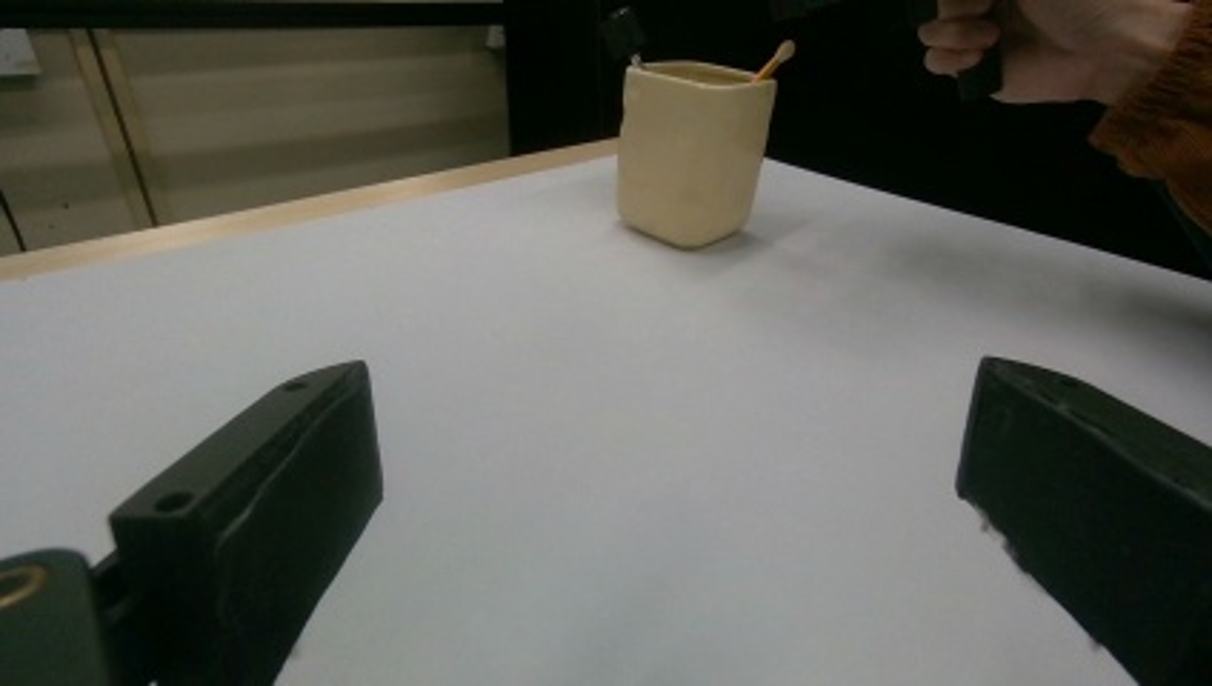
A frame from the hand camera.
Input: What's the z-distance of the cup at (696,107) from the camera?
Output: 15 in
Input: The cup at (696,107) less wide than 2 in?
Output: no
